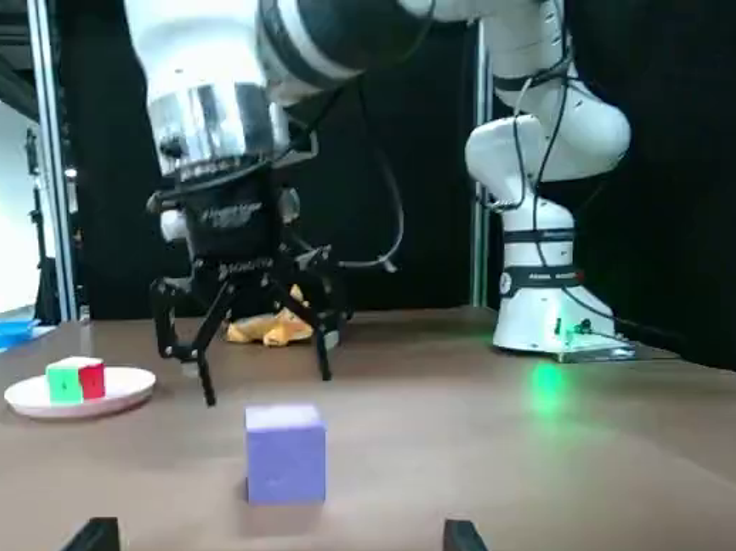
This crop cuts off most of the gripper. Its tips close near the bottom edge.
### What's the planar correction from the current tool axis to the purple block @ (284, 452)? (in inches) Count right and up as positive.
[-0.7, -2.4]

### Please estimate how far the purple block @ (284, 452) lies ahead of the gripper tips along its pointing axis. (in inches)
10.0

